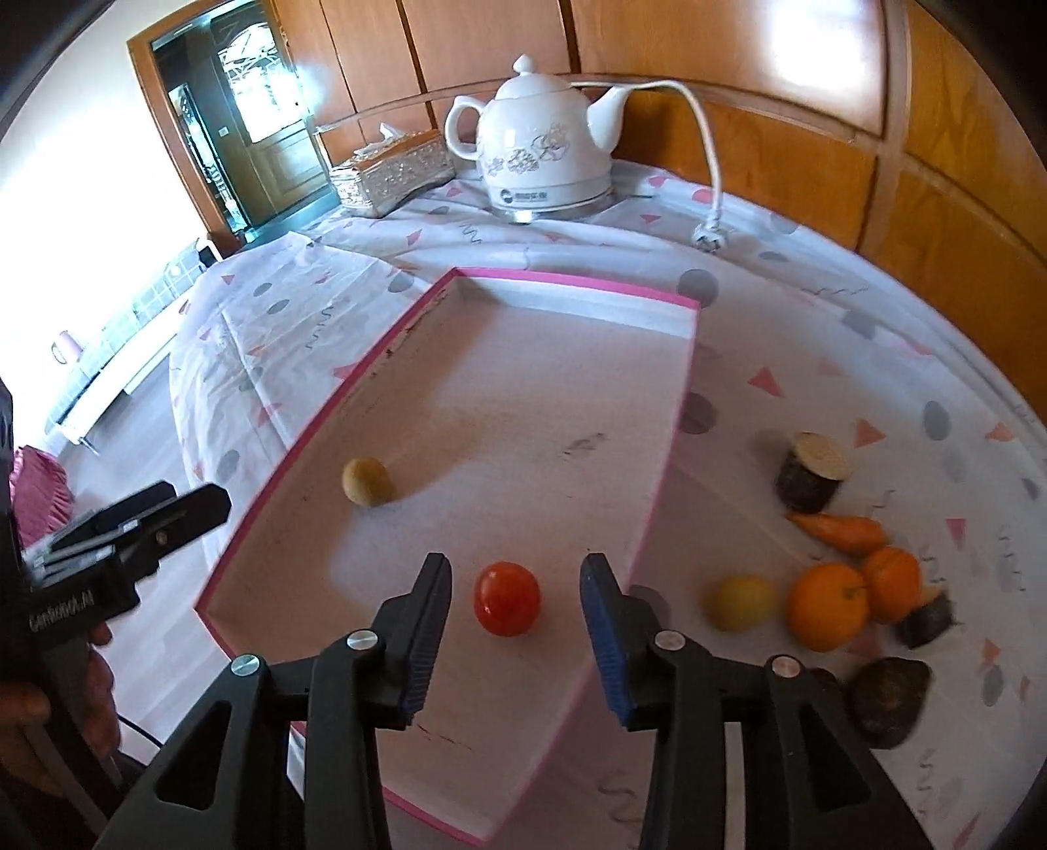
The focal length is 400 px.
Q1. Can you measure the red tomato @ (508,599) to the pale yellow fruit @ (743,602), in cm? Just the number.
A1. 9.8

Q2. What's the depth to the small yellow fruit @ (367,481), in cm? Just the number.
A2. 19.6

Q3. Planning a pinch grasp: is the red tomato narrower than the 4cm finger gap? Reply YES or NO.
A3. YES

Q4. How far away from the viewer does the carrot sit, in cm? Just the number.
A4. 15.2

